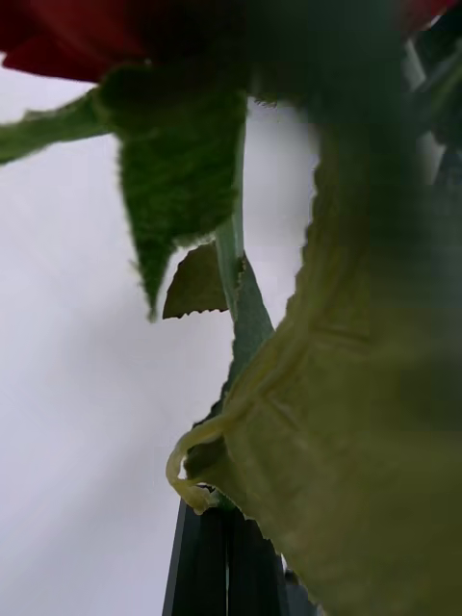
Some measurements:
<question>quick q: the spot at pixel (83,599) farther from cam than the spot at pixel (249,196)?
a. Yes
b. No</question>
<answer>b</answer>
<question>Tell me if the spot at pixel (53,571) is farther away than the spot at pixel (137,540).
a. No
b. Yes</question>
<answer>a</answer>
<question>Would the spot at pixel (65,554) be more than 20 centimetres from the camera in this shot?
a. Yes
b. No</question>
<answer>a</answer>
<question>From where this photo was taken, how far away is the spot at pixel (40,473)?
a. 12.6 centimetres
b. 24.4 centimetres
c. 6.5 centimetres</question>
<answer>b</answer>
